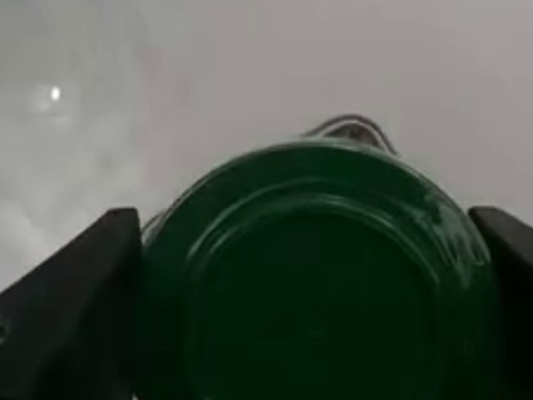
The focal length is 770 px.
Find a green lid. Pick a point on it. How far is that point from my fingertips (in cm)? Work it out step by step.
Where the fingertips would meet: at (318, 253), depth ≈ 10.9 cm
Green lid: at (313, 349), depth ≈ 8.7 cm
Ahead = object depth − fingertip depth = 8.7 − 10.9 = -2.2 cm
Right of the fingertips ≈ -0.3 cm
Down from the fingertips ≈ 0.7 cm
Straight-line distance = √(ahead² + right² + down²) = √((-2.2)² + (-0.3)² + 0.7²) = 2.3 cm
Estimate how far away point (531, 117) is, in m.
0.29
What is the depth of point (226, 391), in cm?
8.7
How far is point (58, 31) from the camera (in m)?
0.32
